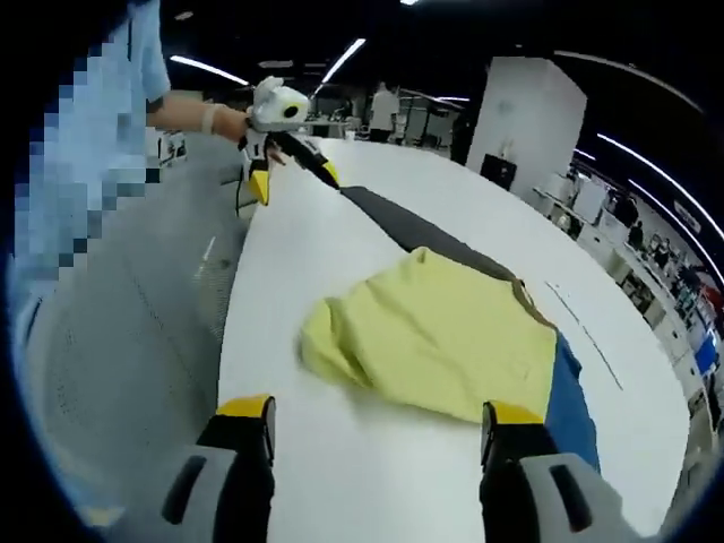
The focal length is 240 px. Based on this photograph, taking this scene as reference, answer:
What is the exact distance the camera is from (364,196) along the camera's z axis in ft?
1.80

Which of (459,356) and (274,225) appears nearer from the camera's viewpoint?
(459,356)

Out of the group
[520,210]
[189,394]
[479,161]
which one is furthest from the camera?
[479,161]

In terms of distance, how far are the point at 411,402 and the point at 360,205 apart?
43.0cm

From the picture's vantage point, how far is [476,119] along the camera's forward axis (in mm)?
2355

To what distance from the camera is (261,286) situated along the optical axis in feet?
0.89

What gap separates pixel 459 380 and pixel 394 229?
0.31 metres

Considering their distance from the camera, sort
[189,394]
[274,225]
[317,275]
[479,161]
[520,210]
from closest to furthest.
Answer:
1. [189,394]
2. [317,275]
3. [274,225]
4. [520,210]
5. [479,161]

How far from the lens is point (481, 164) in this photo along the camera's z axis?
246.6 cm

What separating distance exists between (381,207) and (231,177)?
4.947 ft

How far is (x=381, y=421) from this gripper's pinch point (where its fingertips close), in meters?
0.07

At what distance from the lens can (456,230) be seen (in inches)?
19.44

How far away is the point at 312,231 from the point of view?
15.22 inches

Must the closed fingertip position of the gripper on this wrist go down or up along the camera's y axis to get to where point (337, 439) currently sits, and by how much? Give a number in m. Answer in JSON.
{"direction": "down", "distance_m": 0.063}

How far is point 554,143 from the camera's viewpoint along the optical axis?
1.78m

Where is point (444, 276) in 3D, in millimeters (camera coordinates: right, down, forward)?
(94, -17, 311)

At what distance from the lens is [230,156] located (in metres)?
1.31

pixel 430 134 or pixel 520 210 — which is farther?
pixel 430 134

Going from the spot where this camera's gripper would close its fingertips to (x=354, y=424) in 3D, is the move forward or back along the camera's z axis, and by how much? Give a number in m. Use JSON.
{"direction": "forward", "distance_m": 0.045}

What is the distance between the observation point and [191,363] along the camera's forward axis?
17.0 cm

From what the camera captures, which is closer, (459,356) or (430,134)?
(459,356)

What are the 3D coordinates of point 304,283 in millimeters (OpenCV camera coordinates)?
(-85, -7, 288)

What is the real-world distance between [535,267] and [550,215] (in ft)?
8.75

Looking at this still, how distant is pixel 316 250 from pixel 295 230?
0.07 meters

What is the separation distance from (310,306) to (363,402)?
124mm

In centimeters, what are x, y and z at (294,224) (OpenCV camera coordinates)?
(-13.9, -11.4, 39.5)

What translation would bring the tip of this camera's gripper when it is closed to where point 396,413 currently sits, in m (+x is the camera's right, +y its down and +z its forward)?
(0.008, 0.052, 0.058)
